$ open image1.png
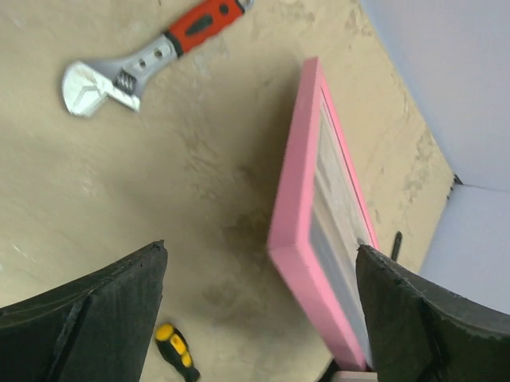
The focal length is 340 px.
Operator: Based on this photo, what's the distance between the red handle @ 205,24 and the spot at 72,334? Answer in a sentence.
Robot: I'd say 36.8 centimetres.
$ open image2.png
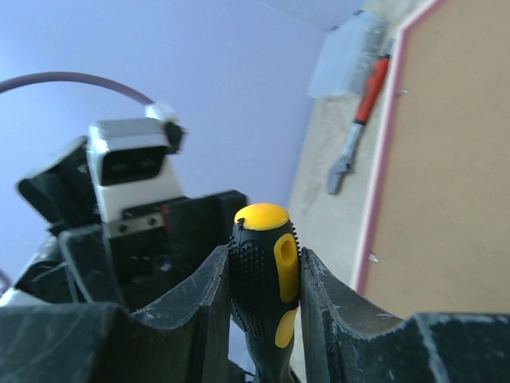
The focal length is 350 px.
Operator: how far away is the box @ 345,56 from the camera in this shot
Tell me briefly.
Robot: Approximately 60.3 centimetres.
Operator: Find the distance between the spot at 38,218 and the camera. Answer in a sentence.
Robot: The spot at 38,218 sits about 75.1 centimetres away.
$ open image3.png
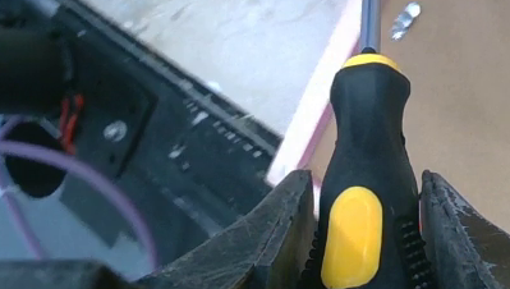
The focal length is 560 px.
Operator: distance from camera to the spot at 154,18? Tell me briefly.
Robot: 40.4 centimetres, roughly.
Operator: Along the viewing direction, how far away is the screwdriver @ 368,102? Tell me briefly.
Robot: Maybe 12.9 centimetres.
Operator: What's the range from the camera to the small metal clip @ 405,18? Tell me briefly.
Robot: Approximately 28.4 centimetres.
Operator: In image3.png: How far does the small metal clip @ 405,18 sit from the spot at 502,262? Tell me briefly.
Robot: About 22.5 centimetres, straight-line.
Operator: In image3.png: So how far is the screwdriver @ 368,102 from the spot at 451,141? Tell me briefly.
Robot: 16.3 centimetres or so.
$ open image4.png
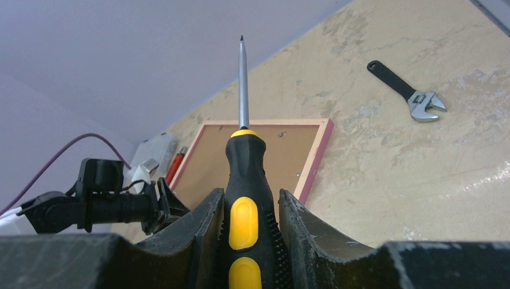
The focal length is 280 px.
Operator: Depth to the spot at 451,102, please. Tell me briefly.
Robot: Depth: 39.9 centimetres.
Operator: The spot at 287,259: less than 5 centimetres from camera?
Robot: nope
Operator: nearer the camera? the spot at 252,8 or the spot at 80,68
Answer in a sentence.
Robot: The spot at 252,8 is in front.
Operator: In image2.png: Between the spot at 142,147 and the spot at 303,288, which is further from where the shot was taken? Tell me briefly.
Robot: Looks like the spot at 142,147.
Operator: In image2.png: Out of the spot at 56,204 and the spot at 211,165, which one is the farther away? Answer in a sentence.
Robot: That would be the spot at 211,165.
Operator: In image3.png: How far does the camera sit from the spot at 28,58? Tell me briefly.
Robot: 41.8 centimetres or so.
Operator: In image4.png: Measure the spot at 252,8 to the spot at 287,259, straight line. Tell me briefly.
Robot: Straight line: 72.3 centimetres.
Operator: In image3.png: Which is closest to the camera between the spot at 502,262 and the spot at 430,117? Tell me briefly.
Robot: The spot at 502,262, I think.
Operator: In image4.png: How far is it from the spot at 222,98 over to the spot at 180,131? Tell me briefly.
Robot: Close to 20.0 centimetres.
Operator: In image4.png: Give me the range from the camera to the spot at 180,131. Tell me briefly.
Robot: 95.5 centimetres from the camera.
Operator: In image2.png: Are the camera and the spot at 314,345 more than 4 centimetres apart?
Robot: yep
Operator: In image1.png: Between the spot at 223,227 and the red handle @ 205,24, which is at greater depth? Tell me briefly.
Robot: the spot at 223,227
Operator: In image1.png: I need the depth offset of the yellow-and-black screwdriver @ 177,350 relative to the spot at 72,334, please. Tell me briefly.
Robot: Just about 32.1 centimetres.
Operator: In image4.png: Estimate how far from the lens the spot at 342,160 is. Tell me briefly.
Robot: 47.2 centimetres.
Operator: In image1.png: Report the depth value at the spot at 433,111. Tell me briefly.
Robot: Depth: 72.1 centimetres.
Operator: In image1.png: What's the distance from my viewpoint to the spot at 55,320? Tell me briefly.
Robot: Maybe 7.6 centimetres.
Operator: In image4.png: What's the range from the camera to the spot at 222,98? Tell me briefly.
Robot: 87.6 centimetres from the camera.
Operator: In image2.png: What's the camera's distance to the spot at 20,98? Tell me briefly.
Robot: Estimated at 74.9 centimetres.
